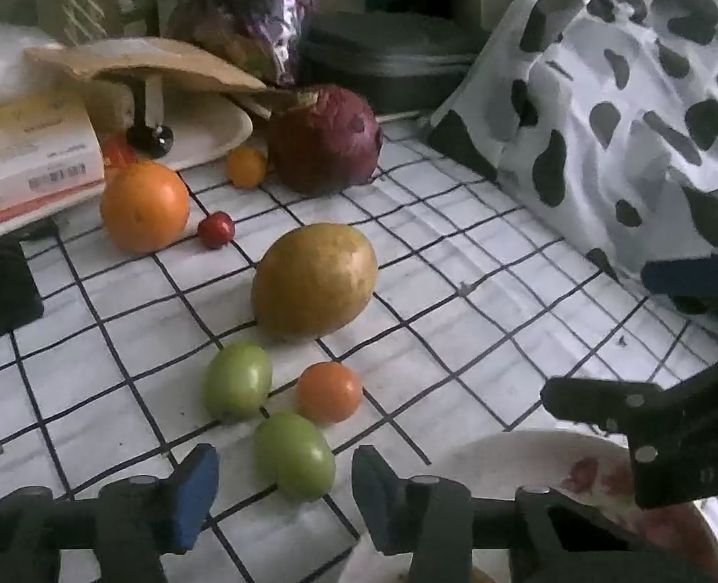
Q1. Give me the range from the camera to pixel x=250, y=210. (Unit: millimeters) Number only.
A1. 317

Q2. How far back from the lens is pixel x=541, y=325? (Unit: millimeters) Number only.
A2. 292

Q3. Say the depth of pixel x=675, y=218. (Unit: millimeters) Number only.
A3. 338

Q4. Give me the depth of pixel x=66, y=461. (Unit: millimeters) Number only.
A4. 177

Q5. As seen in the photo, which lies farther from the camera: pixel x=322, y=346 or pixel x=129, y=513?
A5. pixel x=322, y=346

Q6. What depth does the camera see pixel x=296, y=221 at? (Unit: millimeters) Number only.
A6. 318

